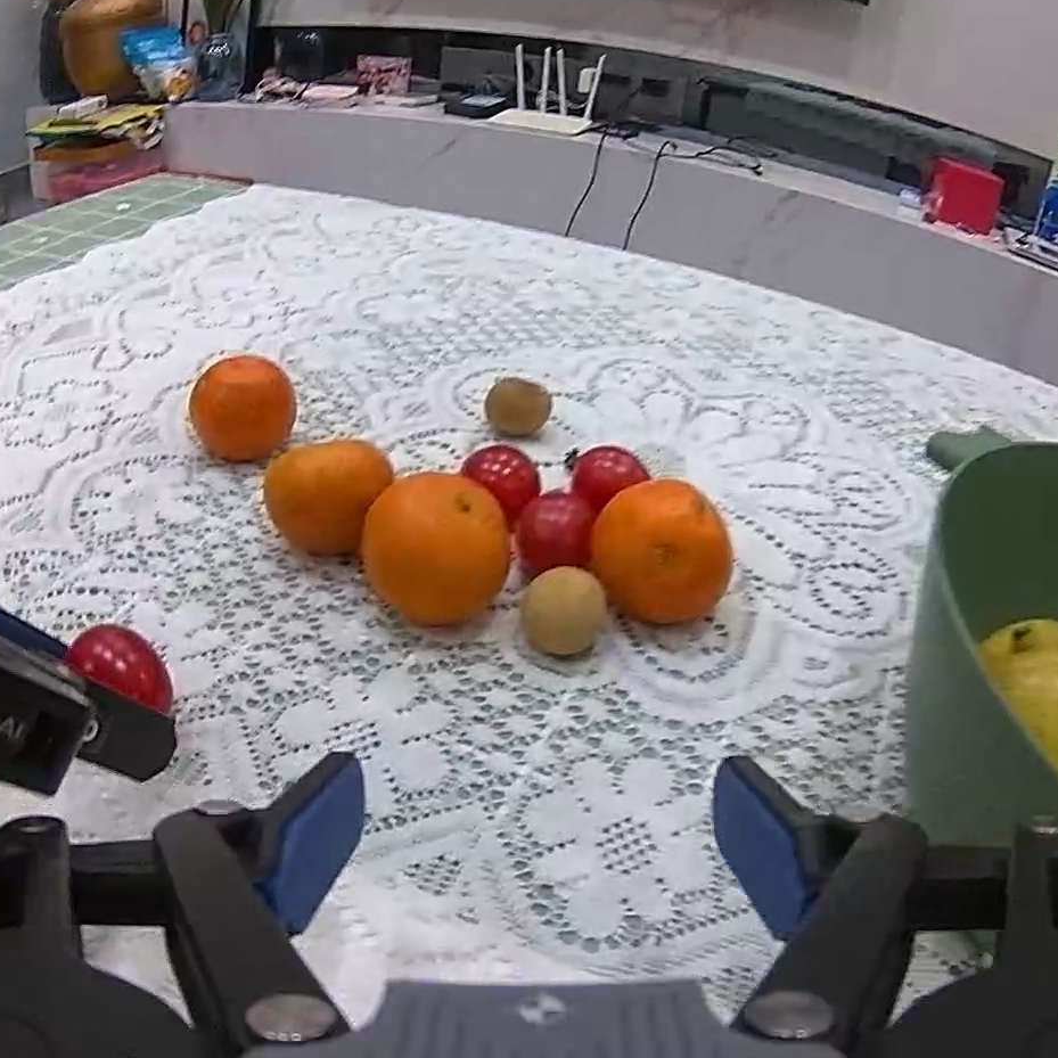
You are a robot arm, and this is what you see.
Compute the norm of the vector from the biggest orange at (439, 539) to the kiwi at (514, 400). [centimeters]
around 12.3 cm

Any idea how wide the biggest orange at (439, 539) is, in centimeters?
around 4.4 cm

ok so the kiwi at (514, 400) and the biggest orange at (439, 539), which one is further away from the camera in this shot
the kiwi

